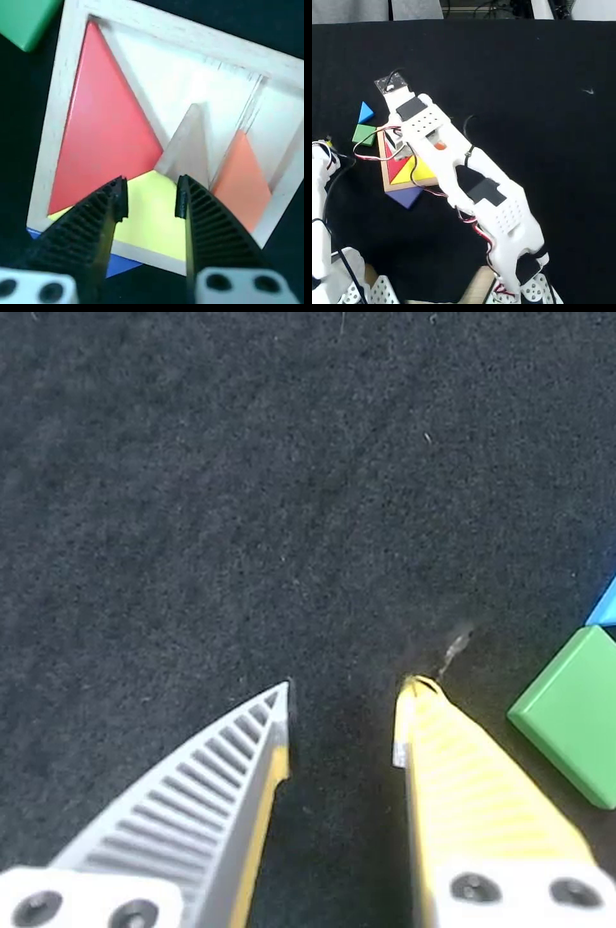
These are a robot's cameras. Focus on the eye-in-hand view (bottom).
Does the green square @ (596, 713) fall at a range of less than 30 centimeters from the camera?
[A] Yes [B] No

[A]

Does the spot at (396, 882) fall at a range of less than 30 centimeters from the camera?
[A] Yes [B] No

[A]

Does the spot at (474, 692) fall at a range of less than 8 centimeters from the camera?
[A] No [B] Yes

[A]

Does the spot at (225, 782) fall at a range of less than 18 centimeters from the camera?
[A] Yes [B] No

[A]

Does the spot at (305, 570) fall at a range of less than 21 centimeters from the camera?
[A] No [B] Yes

[B]

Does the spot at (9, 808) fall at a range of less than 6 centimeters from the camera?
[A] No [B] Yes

[A]

